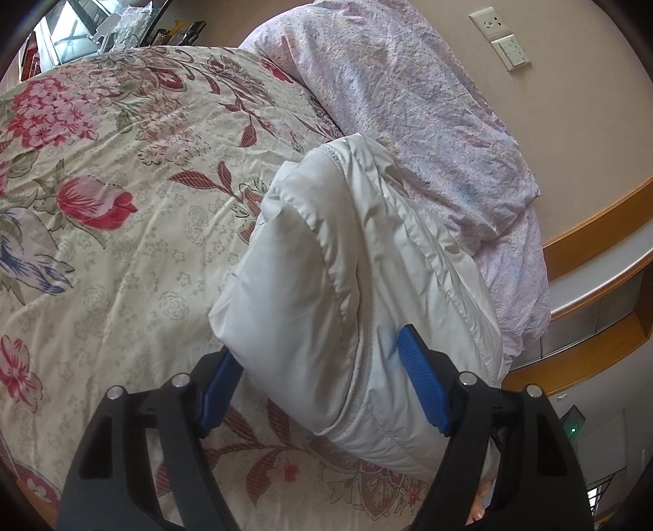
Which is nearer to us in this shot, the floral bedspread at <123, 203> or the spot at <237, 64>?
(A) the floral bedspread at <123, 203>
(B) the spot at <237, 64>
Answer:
A
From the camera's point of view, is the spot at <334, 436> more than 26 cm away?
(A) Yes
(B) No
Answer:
B
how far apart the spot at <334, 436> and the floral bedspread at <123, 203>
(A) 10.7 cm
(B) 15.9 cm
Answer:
B
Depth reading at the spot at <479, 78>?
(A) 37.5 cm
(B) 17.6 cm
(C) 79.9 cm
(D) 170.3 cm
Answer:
A
